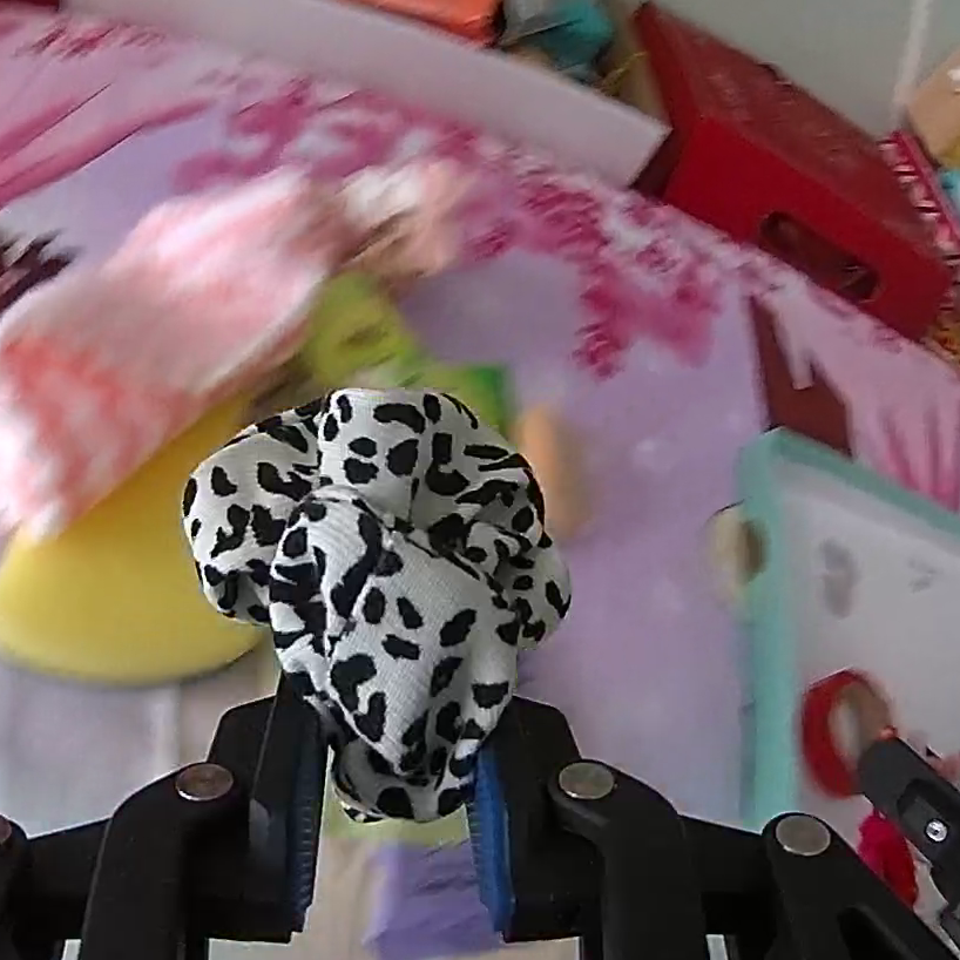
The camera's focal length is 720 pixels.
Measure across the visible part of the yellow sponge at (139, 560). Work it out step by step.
True size ≈ 5.8 cm
Endpoints: (100, 501), (212, 669)
Apparent size = sqrt((212 - 100)^2 + (669 - 501)^2) = 202 px
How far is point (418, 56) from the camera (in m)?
0.405
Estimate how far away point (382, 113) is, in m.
0.394
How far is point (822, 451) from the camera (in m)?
0.324
